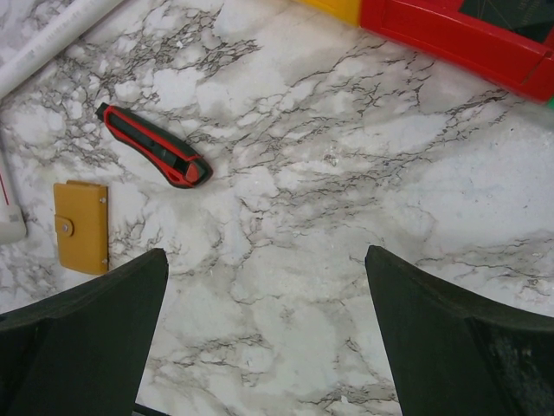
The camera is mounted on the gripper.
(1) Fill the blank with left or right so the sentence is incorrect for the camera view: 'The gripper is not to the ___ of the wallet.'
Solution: right
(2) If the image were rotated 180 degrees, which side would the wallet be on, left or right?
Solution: right
